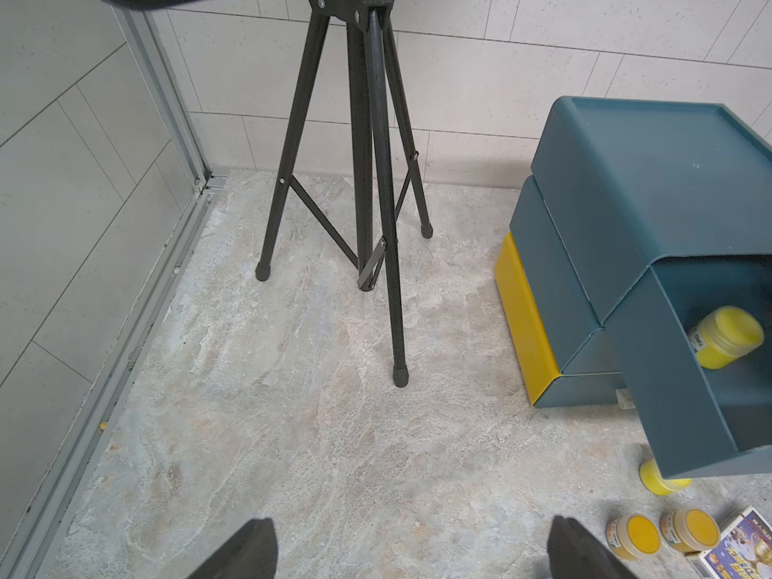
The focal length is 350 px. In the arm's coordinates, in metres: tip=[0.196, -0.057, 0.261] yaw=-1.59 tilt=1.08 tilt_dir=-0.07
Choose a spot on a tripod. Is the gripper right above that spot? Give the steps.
Tripod: pixel (374, 66)
Where the gripper would land: (387, 574)
Gap right in the image ≈ -0.028 m
Gap up in the image ≈ 0.266 m
Image right, in the arm's axes = (cos(yaw), sin(yaw)) = (cos(-1.59), sin(-1.59)) = (-0.019, -1.000)
Image up, in the arm's axes = (-sin(yaw), cos(yaw)) = (1.000, -0.019)
Move = gap right × image right + gap up × image up = -0.028 × (-0.019, -1.000) + 0.266 × (1.000, -0.019) = (0.267, 0.023) m
New position = tip + move = (0.196, -0.057) + (0.267, 0.023) = (0.463, -0.034) m
Distance to move = √(0.267² + 0.023²) = 0.268 m
Lined up (within 0.02 m)? 0.268 ≥ 0.02, so no
